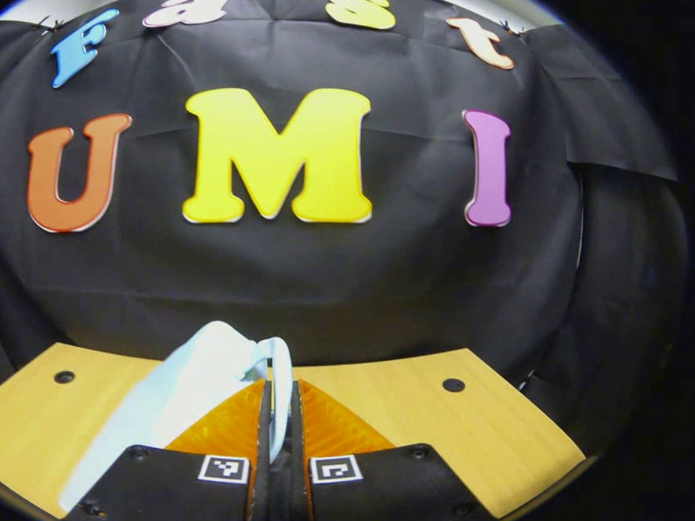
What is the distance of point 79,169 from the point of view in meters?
0.33

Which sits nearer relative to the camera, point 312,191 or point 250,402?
point 250,402

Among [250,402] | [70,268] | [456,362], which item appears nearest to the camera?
[250,402]

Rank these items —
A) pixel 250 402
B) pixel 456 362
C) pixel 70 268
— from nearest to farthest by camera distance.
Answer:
pixel 250 402 < pixel 70 268 < pixel 456 362

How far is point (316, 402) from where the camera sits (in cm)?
10.9

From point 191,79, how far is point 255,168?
26.3 centimetres

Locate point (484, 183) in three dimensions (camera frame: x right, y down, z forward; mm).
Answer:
(307, -186, 530)

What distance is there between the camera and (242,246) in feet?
1.48

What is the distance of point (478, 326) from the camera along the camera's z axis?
635 mm

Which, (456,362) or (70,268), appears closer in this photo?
(70,268)

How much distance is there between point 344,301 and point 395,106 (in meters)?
0.44

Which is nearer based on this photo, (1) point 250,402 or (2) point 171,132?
(1) point 250,402

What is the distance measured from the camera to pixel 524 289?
63.1cm

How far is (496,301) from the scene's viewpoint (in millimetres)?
626

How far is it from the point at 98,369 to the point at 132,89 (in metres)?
0.68

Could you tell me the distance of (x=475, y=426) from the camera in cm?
37.8

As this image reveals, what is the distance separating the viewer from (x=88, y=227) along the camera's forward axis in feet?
1.19

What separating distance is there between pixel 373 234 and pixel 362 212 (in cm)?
4.9

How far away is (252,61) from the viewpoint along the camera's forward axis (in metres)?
0.38

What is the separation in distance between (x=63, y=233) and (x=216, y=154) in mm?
400

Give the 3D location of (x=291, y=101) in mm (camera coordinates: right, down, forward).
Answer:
(-82, -325, 411)

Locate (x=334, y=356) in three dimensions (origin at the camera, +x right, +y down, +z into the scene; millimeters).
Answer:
(-21, 234, 564)

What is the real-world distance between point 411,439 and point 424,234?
16.52 inches
